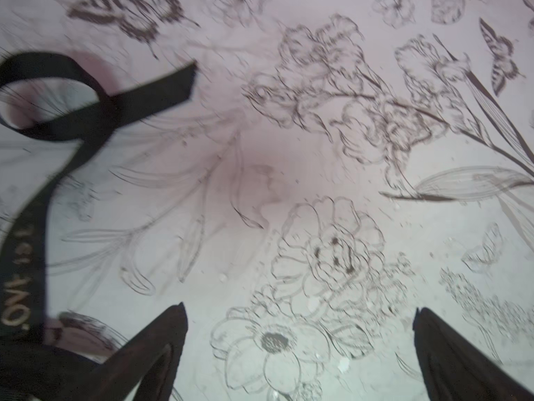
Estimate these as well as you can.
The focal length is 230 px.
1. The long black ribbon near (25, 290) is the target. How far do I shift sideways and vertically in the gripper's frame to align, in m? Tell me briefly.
Move the gripper 0.171 meters left and 0.033 meters down.
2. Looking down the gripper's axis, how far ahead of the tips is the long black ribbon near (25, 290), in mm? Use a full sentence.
The forward distance from the fingertips along the gripper's axis to the long black ribbon near (25, 290) is 46 millimeters.
